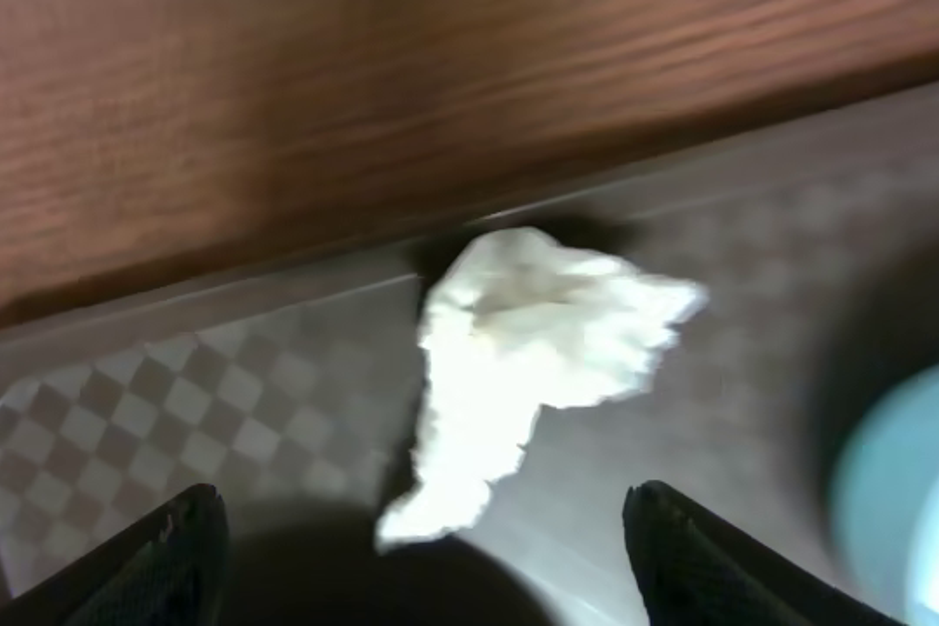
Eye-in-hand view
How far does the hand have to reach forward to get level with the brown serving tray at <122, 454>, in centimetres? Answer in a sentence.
Along where the gripper points, the separation between its tips and the brown serving tray at <122, 454> is 7.0cm.
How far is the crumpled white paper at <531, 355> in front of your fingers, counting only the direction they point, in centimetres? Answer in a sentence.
Only counting the approach direction, the crumpled white paper at <531, 355> is forward of the fingertip plane by 5.3cm.
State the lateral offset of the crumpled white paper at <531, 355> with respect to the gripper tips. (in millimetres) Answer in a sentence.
The TCP must translate sideways to align with the crumpled white paper at <531, 355>, by 29mm to the right.
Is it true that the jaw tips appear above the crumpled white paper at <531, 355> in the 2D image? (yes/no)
No.
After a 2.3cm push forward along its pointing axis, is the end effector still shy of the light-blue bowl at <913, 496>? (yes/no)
yes
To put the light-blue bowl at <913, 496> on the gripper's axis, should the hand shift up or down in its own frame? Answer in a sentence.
In the tool frame, pointing straight at the light-blue bowl at <913, 496> requires the gripper to move down.
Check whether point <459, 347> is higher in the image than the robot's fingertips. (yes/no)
Yes.
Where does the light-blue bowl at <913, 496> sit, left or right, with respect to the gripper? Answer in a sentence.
The light-blue bowl at <913, 496> is positioned to the gripper's right.
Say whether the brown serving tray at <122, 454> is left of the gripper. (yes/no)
yes
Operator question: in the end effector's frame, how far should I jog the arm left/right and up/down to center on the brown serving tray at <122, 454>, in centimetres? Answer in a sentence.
To line the gripper up with the brown serving tray at <122, 454> in its own frame, it should move 9.4cm to the left and 4.7cm down.
